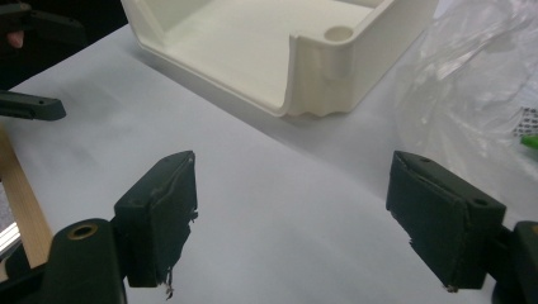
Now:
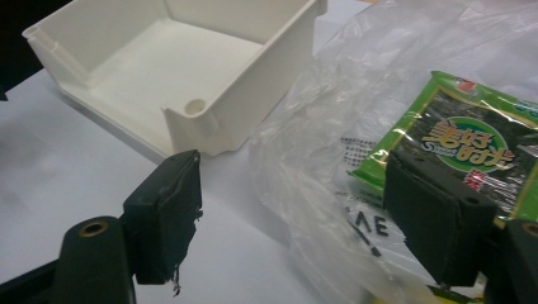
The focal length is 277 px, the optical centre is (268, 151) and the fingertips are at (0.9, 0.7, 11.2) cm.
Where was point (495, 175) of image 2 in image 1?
out of view
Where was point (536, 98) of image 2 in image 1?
out of view
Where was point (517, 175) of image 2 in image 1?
out of view
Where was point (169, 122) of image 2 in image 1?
[296, 56]
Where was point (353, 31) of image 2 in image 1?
out of view
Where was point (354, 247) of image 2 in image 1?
out of view
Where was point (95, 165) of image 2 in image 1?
[174, 122]
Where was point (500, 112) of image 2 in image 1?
out of view
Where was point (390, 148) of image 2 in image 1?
out of view
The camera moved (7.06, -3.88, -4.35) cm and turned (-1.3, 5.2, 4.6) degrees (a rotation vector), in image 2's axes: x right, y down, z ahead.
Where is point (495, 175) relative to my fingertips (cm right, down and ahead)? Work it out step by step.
Same point in image 1: out of view, so can't triangulate
Depth by eye ≈ 18.9 cm
Right of the camera ≈ 15.7 cm
Down from the camera ≈ 1.6 cm
From the fingertips = (right, down, depth) - fingertips = (15.7, 1.6, 18.9) - (0.9, 0.7, 11.2) = (14.8, 0.9, 7.7) cm
Would the fingertips close on that exact spot? no
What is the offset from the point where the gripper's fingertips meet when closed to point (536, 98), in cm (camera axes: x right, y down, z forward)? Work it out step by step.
Same point in image 1: out of view, so can't triangulate
Depth by eye ≈ 23.4 cm
Right of the camera ≈ 22.8 cm
Down from the camera ≈ -4.6 cm
From the fingertips = (right, down, depth) - fingertips = (22.8, -4.6, 23.4) - (0.9, 0.7, 11.2) = (21.9, -5.3, 12.2) cm
Would the fingertips close on that exact spot? no
